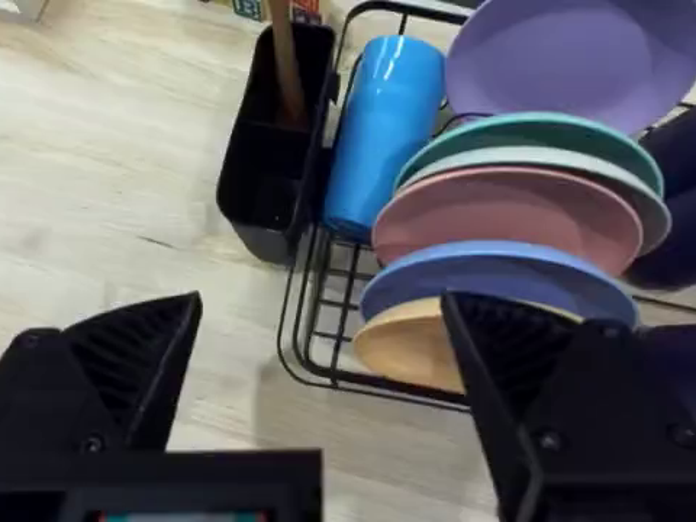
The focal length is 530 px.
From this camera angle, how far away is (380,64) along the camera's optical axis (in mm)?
407

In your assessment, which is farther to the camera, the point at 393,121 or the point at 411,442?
the point at 411,442

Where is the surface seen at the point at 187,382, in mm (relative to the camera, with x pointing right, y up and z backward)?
(-130, -98, -423)

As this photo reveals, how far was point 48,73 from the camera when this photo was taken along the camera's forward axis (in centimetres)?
48.3

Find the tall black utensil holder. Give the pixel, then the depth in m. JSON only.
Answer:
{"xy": [264, 173], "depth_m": 0.438}

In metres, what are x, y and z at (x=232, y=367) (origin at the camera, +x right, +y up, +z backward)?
(-0.094, -0.087, -0.429)

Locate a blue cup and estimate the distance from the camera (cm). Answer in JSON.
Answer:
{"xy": [373, 131], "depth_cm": 39.7}

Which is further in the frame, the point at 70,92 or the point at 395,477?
the point at 70,92

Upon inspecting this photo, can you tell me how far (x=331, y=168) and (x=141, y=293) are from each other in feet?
0.626

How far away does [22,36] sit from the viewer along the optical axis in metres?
0.491

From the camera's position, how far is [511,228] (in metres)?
0.387

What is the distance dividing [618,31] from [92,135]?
0.438m

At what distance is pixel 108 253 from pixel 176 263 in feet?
0.196

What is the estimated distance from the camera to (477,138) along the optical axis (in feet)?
1.076

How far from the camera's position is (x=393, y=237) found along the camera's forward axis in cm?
40.3

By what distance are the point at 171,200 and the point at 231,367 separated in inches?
6.16

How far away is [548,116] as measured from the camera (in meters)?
0.311

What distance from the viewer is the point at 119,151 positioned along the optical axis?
469mm

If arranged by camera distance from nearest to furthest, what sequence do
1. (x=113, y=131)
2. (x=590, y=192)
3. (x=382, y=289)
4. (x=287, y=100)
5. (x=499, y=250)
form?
(x=499, y=250), (x=590, y=192), (x=382, y=289), (x=287, y=100), (x=113, y=131)
